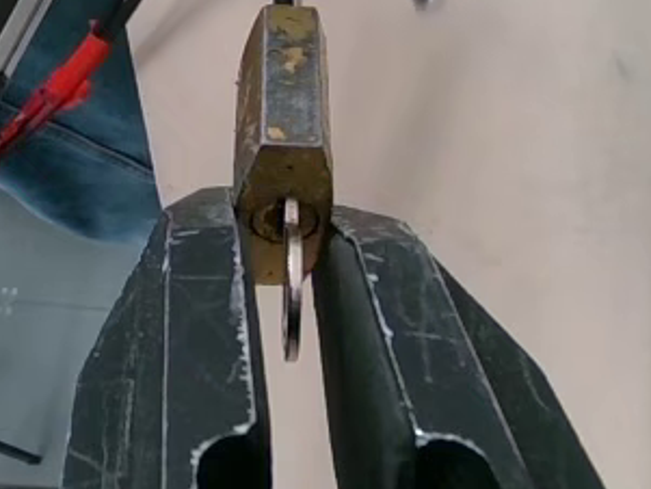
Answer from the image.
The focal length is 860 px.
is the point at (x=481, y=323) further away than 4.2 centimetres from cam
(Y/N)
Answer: Y
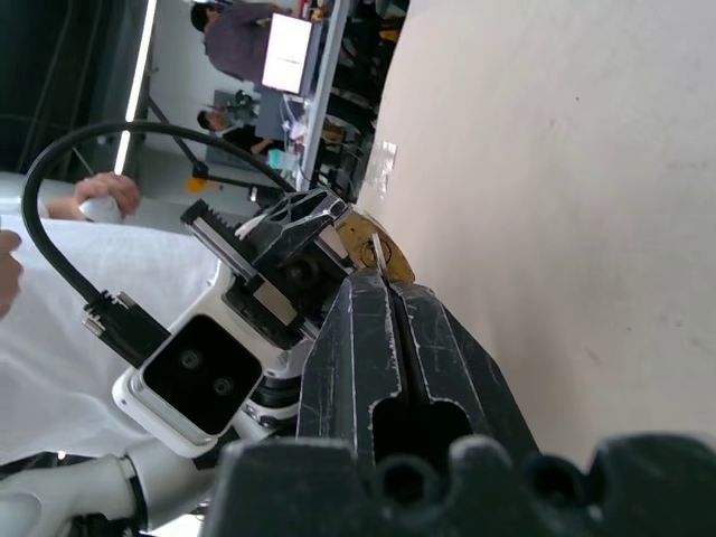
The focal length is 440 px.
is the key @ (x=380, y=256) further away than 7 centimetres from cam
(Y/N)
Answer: Y
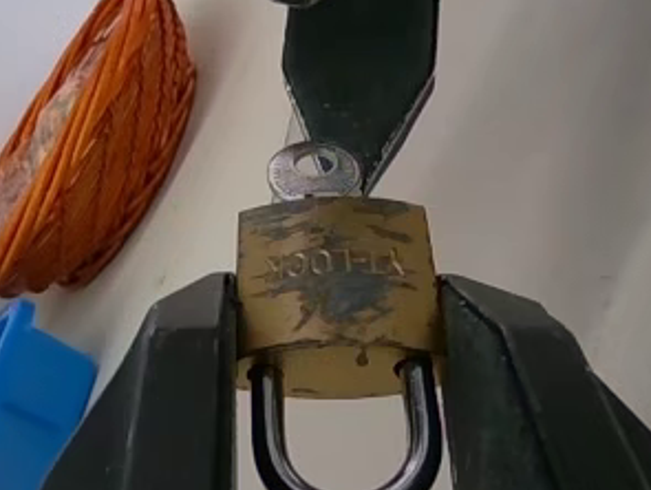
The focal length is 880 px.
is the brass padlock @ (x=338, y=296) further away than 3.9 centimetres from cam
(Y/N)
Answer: Y
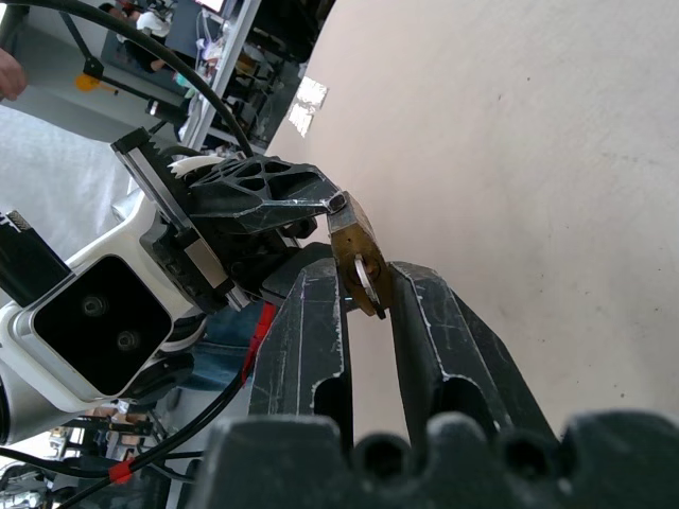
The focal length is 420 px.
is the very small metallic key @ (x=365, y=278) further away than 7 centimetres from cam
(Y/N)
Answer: Y
